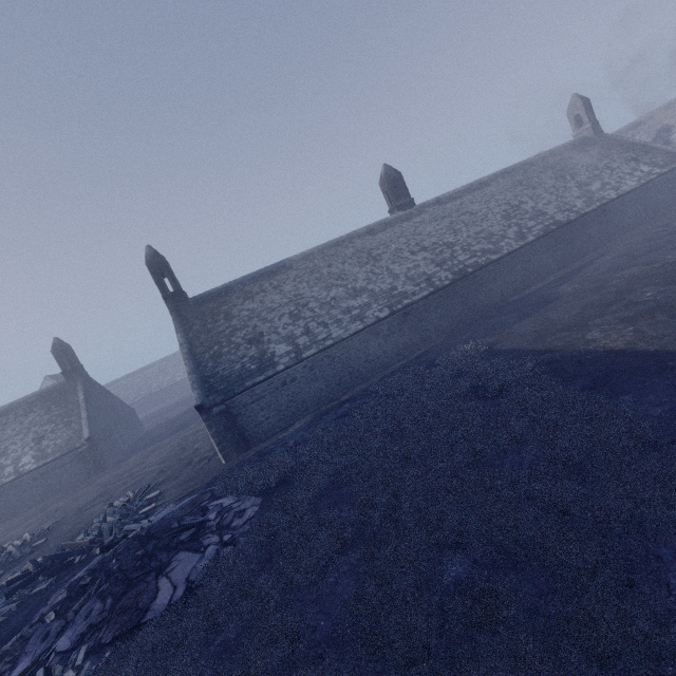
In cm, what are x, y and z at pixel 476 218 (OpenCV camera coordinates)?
(1073, -926, 2611)

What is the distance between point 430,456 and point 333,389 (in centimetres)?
1038

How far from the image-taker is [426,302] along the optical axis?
20.8 meters

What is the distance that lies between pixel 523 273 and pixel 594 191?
429 inches

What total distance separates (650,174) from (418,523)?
117ft

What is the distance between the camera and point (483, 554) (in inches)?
230

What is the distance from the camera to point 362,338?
1952 centimetres

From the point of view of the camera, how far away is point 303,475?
1125 cm

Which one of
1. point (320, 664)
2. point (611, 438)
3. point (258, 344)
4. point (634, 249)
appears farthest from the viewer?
point (634, 249)

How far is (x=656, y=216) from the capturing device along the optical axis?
1078 inches

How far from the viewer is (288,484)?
11.7 metres

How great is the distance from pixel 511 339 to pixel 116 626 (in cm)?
1658

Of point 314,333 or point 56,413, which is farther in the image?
point 56,413

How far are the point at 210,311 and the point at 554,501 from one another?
20.1 meters

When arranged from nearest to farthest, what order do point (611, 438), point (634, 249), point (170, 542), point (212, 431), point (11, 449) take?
point (611, 438)
point (170, 542)
point (212, 431)
point (634, 249)
point (11, 449)

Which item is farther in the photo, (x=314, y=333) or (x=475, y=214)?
(x=475, y=214)

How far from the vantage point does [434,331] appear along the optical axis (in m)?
21.0

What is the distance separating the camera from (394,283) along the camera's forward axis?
21.6 meters

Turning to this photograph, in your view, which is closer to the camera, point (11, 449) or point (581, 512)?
point (581, 512)

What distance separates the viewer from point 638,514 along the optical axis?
509 centimetres

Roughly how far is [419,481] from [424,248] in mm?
19073

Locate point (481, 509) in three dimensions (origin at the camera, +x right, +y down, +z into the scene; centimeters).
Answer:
(273, 328, 645)

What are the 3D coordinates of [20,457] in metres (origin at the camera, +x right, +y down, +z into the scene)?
(-26.70, 10.09, 28.44)
